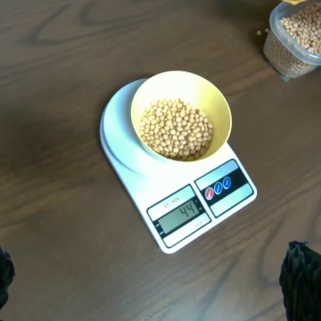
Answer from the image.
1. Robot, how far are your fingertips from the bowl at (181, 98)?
32.0 cm
